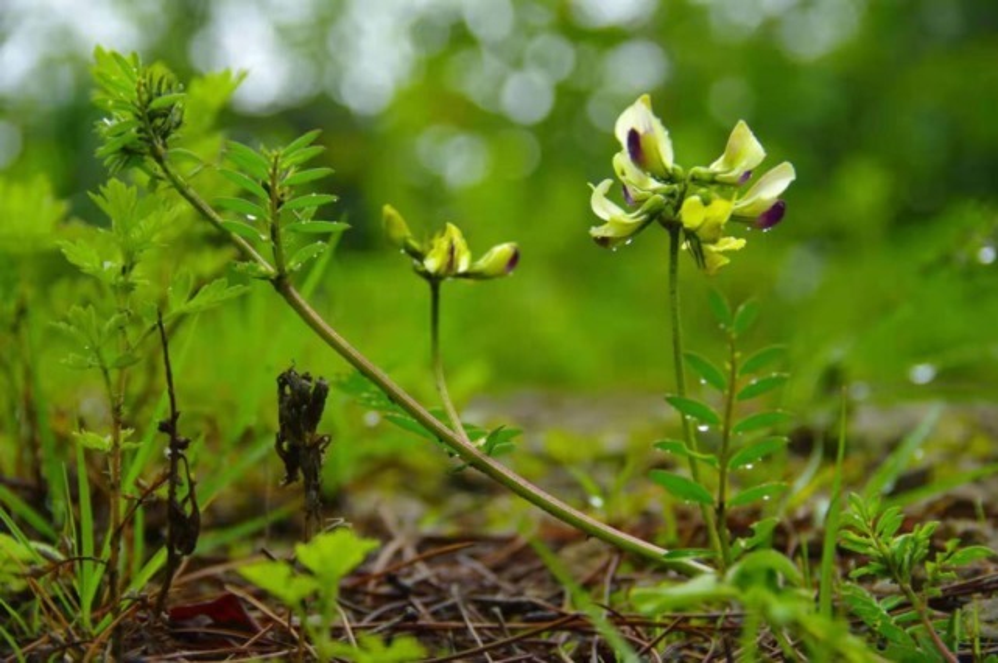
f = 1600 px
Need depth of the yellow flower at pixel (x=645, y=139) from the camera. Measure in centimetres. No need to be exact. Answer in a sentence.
The camera is 26 centimetres from the yellow flower at pixel (x=645, y=139).

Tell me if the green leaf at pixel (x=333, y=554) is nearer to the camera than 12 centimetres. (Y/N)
N

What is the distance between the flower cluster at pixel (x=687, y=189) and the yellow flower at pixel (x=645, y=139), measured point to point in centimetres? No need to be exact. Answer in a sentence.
The distance is about 1 centimetre.

